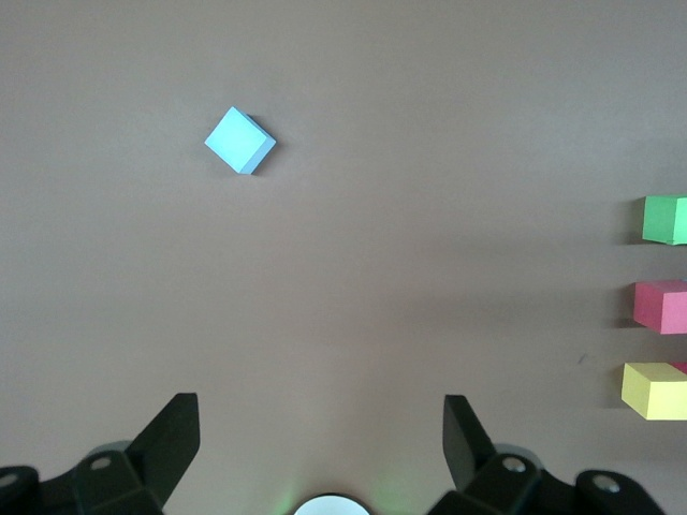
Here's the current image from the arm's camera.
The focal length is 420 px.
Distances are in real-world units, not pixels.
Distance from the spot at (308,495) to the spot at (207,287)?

39 centimeters

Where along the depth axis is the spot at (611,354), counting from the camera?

63 centimeters

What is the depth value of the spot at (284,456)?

68 centimeters

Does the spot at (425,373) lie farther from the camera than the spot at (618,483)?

yep

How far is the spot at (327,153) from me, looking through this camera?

59 centimeters

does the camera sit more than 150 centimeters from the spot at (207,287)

nope

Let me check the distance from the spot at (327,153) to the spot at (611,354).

52 centimeters

